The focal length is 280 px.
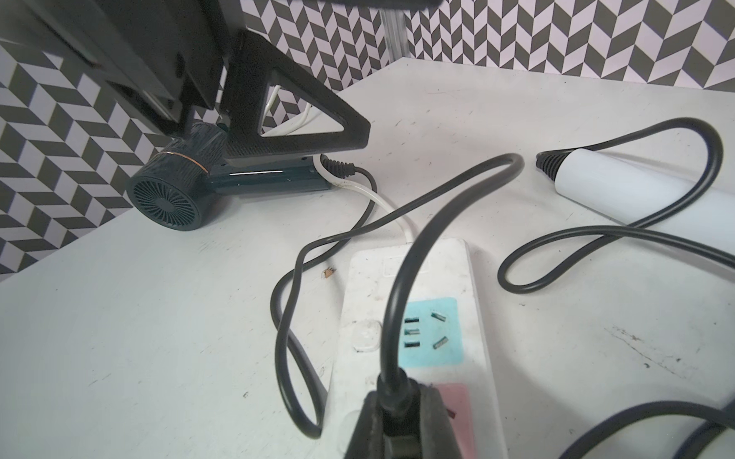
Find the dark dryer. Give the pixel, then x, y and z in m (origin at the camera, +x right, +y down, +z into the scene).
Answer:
(172,186), at (-0.191, -0.038, 0.290)

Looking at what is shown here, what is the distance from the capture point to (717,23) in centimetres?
25.1

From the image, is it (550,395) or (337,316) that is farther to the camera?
(337,316)

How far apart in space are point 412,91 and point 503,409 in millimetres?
443

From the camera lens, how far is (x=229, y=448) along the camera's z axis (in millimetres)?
158

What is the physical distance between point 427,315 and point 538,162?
0.592 ft

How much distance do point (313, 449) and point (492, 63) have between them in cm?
51.9

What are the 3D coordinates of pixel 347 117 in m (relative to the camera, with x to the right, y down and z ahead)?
(-0.011, -0.061, 0.169)

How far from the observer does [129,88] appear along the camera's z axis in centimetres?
13.1

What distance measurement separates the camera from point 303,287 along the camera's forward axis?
22.7 cm

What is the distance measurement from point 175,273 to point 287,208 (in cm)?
12.1

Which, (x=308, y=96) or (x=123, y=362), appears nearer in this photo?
(x=308, y=96)

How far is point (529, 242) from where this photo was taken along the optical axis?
192 millimetres

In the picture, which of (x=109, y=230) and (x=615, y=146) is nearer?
(x=615, y=146)

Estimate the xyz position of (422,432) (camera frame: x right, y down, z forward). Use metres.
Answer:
(0.014, 0.049, 0.068)

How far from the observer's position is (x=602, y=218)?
192 millimetres

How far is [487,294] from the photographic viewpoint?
17.8cm

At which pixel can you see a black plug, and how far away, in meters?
(401, 450), 0.079 meters

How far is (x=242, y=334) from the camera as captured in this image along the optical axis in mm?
211
